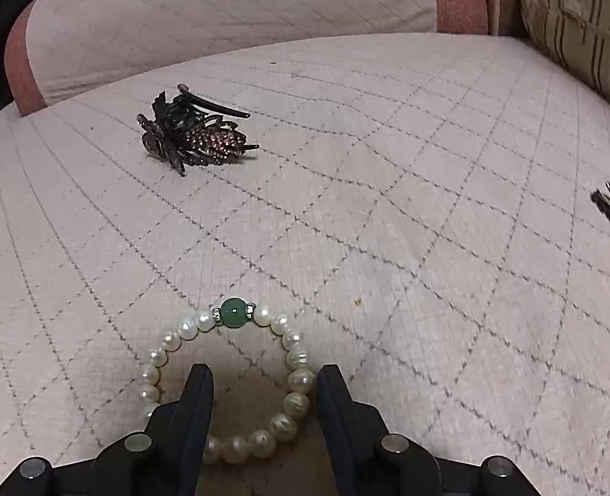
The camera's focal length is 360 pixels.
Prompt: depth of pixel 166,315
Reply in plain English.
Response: Estimated at 151 millimeters.

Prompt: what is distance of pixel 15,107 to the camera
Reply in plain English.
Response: That's 492 millimeters.

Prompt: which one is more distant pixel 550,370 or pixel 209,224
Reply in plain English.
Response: Pixel 209,224 is more distant.

